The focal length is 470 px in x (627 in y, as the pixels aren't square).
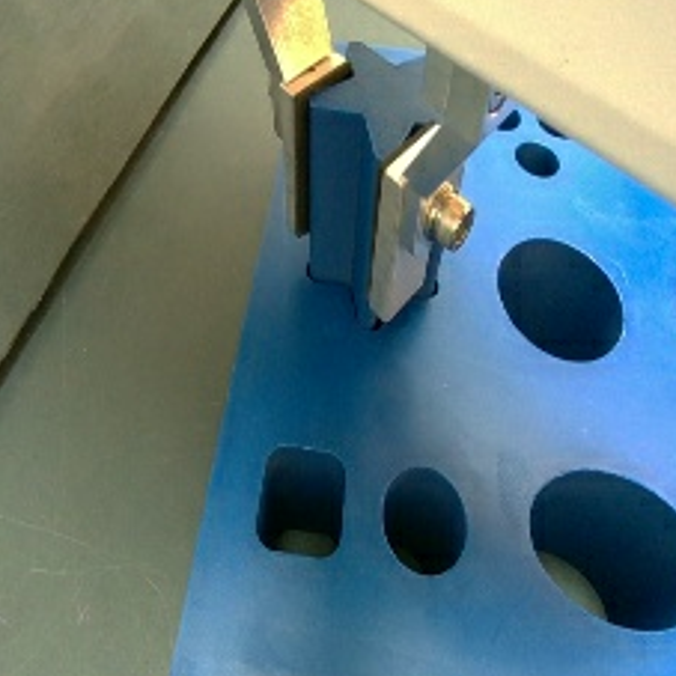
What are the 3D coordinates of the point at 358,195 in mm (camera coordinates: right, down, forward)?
(6, -31, 135)

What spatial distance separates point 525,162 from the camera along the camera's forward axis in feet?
0.70

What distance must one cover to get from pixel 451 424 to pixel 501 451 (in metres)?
0.01

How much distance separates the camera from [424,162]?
0.368ft

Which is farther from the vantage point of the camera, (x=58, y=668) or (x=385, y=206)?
(x=58, y=668)

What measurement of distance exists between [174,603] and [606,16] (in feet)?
0.55

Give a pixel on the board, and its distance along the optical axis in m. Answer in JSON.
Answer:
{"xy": [367, 600], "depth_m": 0.113}

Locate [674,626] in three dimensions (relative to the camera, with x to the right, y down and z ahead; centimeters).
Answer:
(8.9, 5.8, 12.6)

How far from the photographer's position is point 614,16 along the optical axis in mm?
64

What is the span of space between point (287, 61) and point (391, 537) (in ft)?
0.37

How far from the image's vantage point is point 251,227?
245 millimetres

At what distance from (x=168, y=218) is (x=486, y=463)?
188 millimetres

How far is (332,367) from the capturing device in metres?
0.15

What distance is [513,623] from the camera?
0.11 m

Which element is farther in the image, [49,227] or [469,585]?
[49,227]

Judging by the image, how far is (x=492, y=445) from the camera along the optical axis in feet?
0.45

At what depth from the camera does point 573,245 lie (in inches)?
7.05

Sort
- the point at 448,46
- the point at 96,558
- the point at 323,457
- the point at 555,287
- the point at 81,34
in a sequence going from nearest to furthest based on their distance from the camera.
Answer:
the point at 448,46 → the point at 323,457 → the point at 96,558 → the point at 555,287 → the point at 81,34
